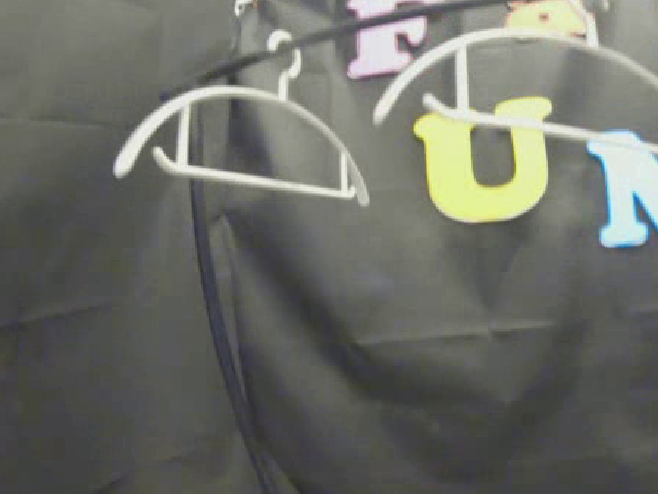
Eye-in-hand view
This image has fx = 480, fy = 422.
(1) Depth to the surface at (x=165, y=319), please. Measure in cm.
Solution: 97.2 centimeters.
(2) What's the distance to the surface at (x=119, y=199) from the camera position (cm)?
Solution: 94.2 centimeters.
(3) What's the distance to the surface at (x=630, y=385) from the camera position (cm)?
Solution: 77.1 centimeters.
